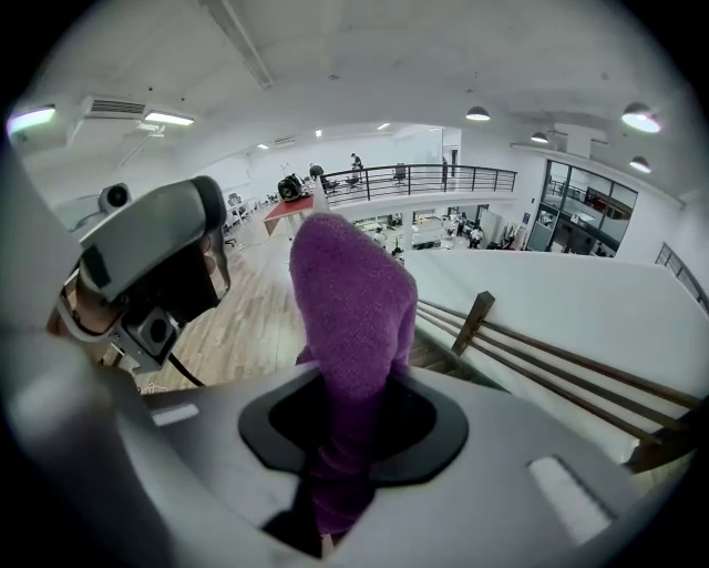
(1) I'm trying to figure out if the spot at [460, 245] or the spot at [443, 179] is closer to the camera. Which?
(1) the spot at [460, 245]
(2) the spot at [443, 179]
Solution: (2)
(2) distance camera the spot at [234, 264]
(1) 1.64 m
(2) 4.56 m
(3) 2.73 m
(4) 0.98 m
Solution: (3)
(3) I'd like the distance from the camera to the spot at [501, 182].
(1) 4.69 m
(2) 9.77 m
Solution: (1)
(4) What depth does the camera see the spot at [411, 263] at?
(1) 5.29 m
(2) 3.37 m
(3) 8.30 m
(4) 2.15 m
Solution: (2)
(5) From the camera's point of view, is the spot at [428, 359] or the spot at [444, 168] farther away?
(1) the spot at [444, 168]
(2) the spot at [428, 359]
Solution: (1)
